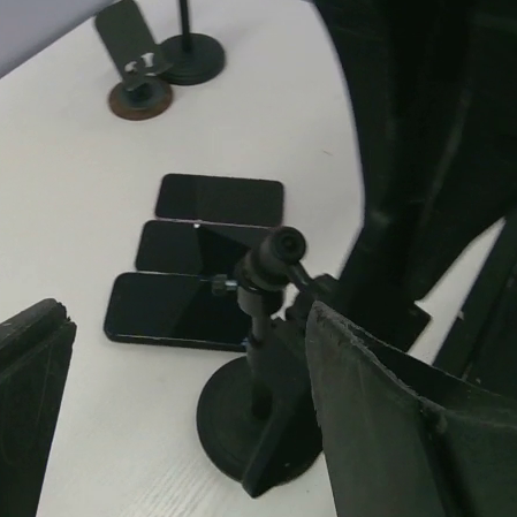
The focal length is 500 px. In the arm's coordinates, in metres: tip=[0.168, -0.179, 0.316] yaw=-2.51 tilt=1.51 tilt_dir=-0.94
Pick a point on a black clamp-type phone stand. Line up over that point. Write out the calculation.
Black clamp-type phone stand: pixel (271, 464)
Going straight down, the gripper lands at: (221, 497)
Offset right in the picture: about 0.028 m
Offset up in the picture: about -0.025 m, ignoring height (the point only appears above the landing spot because of the viewpoint)
Picture right, in the arm's axes = (cos(yaw), sin(yaw)) = (cos(-2.51), sin(-2.51)) = (-0.807, -0.590)
Picture up, in the arm's axes = (-sin(yaw), cos(yaw)) = (0.590, -0.807)
Move = offset right * picture right + offset up * picture up = 0.028 * (-0.807, -0.590) + (-0.025) * (0.590, -0.807) = (-0.037, 0.004) m
Goal = tip + move = (0.168, -0.179) + (-0.037, 0.004) = (0.131, -0.175) m
Length of the move = sqrt((-0.037)^2 + 0.004^2) = 0.037 m
Lined up to begin with (within 0.02 m)? 0.037 >= 0.02, so no
